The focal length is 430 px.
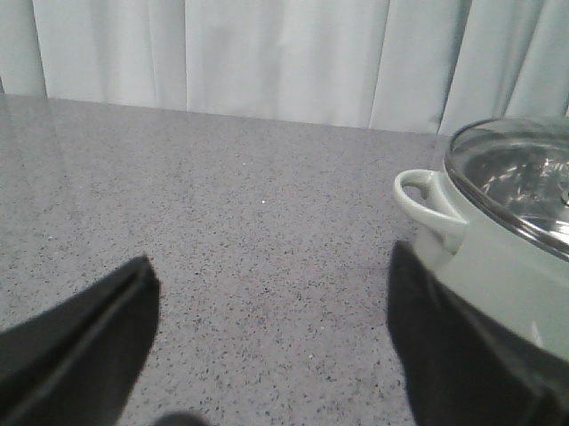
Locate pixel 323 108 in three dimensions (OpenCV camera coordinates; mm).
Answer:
(65, -145, 745)

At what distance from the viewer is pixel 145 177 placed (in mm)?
560

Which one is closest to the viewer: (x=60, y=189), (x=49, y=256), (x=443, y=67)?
(x=49, y=256)

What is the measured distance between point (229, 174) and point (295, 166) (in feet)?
0.310

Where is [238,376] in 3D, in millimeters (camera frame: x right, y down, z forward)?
(-33, 129, 308)

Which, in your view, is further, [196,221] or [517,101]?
[517,101]

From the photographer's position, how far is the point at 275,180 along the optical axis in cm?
57.0

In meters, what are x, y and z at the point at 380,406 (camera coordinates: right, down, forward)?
(0.064, 0.143, 0.295)

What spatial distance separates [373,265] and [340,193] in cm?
14.5

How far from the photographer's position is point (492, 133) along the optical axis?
0.368m

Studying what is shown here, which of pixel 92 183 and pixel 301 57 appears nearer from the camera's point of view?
pixel 92 183

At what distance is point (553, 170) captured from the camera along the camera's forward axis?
391mm

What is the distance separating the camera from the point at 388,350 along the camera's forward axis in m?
0.337

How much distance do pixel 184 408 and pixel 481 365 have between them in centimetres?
25.7

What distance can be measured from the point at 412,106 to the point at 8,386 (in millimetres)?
730

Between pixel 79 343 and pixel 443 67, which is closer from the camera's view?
pixel 79 343

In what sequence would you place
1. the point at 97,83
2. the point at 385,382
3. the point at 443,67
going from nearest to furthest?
the point at 385,382 < the point at 443,67 < the point at 97,83

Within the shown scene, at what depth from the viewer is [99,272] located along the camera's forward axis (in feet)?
1.306

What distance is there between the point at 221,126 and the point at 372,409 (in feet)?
1.733

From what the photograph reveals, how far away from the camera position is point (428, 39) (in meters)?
0.669

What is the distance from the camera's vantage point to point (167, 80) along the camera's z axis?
2.466 feet

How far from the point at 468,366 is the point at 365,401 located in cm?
24.4

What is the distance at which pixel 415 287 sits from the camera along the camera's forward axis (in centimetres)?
10.1
